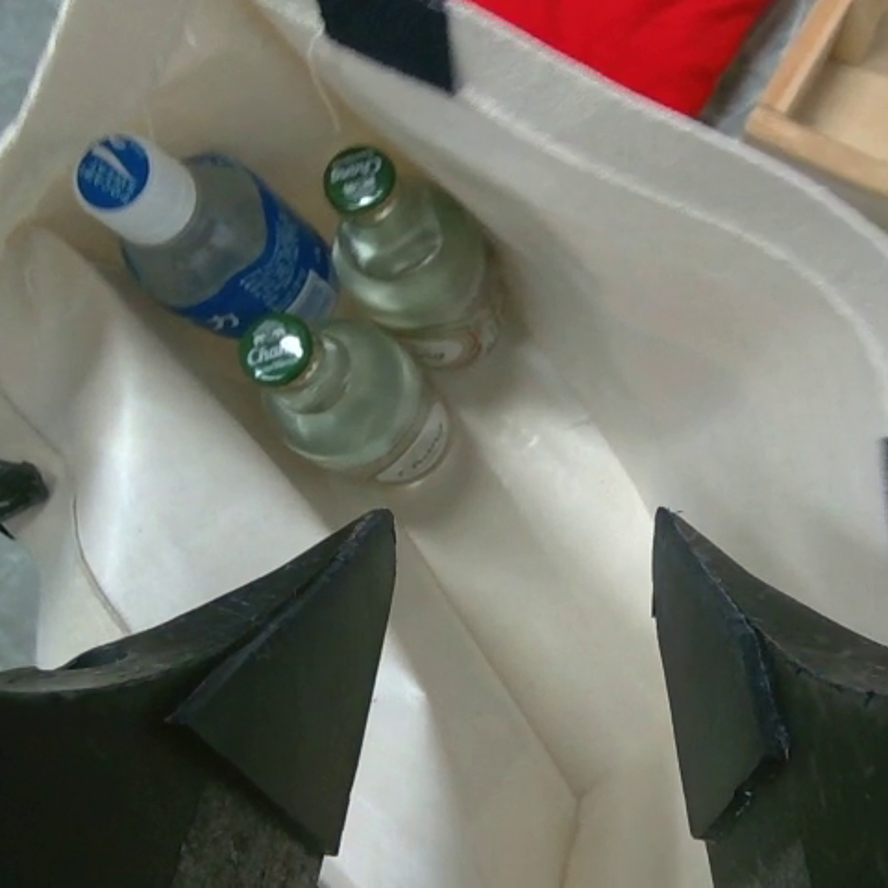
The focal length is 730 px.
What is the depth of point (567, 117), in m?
0.174
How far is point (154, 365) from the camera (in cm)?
25.6
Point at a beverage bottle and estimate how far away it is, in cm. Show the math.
Position in the image: (217, 248)
Edge pixels: (151, 293), (258, 180)
Size in the image = √((258 - 151)² + (293 - 180)²) = 156 px
True size ≈ 5.7 cm
Depth = focal length · true size / size in the image = 730 · 5.7 / 156 = 26.7 cm
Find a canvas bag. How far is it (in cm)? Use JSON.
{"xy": [722, 341], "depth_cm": 22.8}
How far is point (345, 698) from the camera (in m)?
0.115
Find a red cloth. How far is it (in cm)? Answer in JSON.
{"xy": [668, 50], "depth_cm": 39.5}
